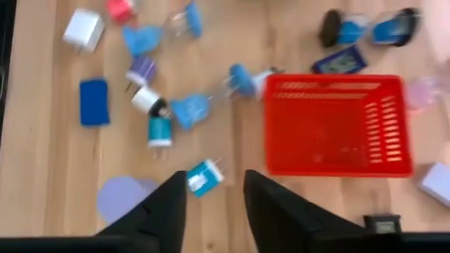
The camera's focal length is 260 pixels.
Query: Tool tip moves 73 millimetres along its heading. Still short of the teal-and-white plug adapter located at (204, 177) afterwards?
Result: Yes
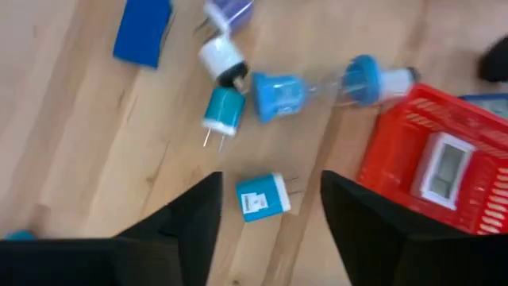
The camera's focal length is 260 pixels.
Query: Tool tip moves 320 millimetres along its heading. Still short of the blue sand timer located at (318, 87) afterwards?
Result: No
